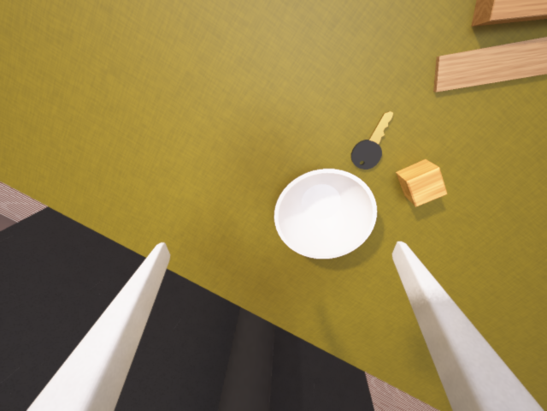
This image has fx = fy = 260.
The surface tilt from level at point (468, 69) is 0°.
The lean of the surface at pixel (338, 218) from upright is 41°.
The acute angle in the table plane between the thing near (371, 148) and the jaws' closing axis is 75°.
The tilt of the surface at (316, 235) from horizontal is 52°.
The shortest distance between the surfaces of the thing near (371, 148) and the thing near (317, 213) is 1.8 centimeters.
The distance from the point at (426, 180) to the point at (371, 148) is 4.9 centimeters.
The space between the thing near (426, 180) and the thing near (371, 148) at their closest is 1.9 centimeters.
